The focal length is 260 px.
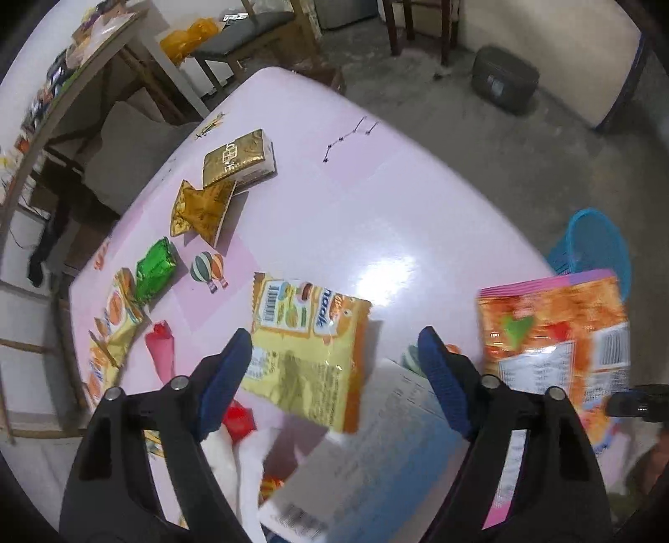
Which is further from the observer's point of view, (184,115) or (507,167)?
(184,115)

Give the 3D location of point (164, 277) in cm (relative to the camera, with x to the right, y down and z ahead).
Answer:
(-17.7, 1.3, 22.3)

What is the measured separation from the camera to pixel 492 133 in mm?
736

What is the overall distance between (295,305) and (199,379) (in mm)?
81

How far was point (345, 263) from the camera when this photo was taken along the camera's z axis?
197 millimetres

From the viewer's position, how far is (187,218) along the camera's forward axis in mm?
216

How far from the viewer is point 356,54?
1.031m

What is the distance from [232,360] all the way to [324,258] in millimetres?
123

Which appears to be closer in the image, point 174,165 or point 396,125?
point 174,165

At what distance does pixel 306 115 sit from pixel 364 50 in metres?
1.270

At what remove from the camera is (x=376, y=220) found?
0.202 meters

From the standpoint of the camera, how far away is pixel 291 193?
23.0 cm

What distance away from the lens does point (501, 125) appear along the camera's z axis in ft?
2.423

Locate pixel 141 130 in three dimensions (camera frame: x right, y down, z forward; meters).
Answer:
(-0.943, -0.650, 0.839)

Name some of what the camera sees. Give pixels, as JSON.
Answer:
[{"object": "wooden chair", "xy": [250, 29]}, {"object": "blue bin", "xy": [593, 247]}, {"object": "cluttered desk", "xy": [84, 62]}]

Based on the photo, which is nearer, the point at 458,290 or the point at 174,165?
the point at 458,290

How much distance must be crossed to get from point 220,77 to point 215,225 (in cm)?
155.4

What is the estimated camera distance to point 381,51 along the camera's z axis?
1.005 m
